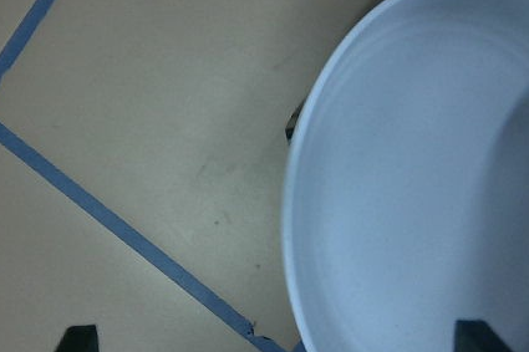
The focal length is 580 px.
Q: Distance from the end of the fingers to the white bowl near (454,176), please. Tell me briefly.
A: My estimate: 171 mm.
